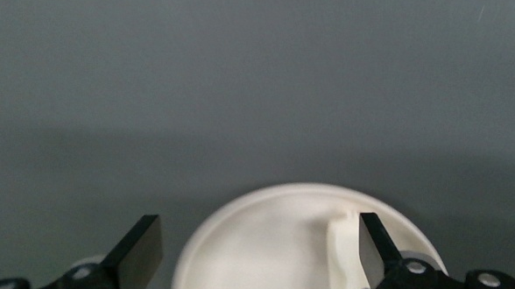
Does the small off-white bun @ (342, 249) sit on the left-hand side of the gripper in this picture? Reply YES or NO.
NO
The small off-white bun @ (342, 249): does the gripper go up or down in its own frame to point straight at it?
down
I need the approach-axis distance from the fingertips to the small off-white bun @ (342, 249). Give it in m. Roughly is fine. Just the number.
0.09
